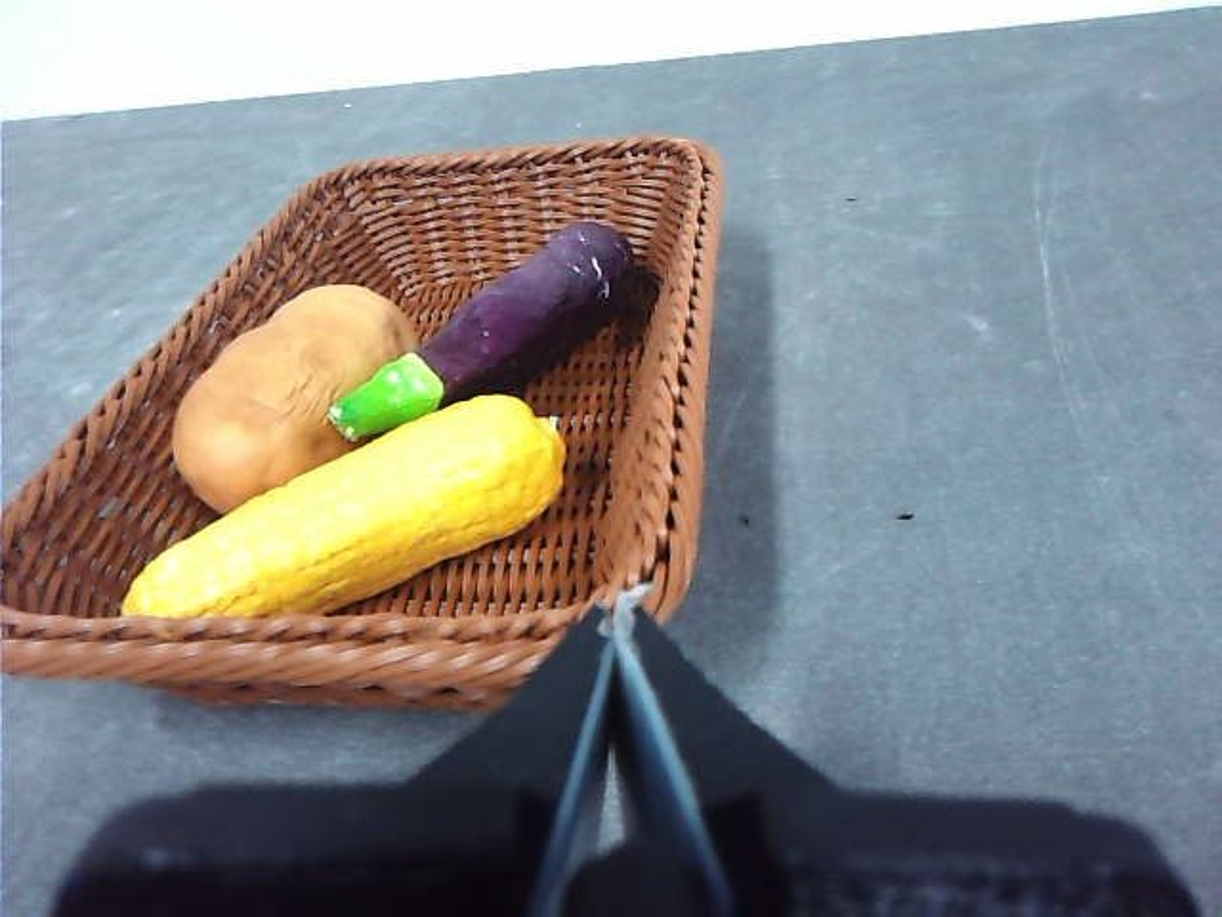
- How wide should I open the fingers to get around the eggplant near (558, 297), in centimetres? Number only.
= 3.3
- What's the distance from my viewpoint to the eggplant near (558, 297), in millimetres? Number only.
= 316
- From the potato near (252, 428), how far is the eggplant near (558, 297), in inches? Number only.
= 4.6
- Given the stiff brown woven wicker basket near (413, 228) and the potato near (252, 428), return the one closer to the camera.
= potato
